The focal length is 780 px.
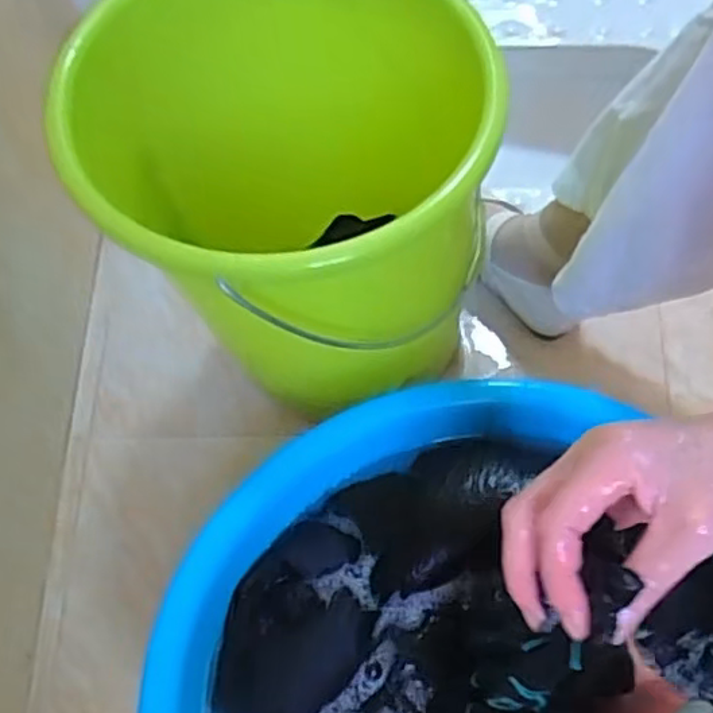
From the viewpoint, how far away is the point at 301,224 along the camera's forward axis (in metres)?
0.849

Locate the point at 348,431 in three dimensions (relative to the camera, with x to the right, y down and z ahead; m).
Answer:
(-0.003, 0.065, 0.632)

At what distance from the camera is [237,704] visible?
571 millimetres

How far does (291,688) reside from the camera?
0.569 metres

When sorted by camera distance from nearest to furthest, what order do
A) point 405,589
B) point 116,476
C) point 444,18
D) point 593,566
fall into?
point 593,566 < point 405,589 < point 444,18 < point 116,476

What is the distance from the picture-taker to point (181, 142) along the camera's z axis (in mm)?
757

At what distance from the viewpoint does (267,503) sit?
627 mm

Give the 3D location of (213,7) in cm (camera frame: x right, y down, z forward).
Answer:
(-9.4, -24.5, 68.0)

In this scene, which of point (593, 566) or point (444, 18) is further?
point (444, 18)

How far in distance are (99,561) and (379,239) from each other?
0.412 meters

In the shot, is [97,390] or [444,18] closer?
[444,18]

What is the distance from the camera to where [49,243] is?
84.1cm

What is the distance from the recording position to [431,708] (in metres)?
0.540

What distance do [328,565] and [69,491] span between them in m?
0.385

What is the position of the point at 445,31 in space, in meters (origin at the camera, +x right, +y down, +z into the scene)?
(0.079, -0.245, 0.683)

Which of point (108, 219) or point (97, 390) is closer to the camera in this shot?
point (108, 219)

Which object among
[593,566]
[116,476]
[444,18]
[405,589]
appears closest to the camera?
[593,566]

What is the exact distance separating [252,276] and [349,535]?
0.686ft

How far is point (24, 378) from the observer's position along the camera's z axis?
30.12 inches

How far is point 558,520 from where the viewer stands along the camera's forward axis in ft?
0.998

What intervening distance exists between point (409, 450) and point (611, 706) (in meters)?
0.313

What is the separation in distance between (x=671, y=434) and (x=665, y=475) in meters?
0.019

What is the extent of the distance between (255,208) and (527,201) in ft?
1.009
